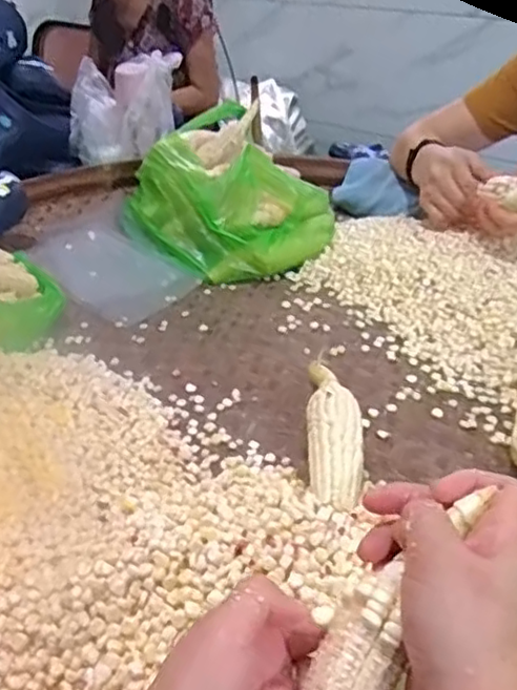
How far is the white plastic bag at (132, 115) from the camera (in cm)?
120.2
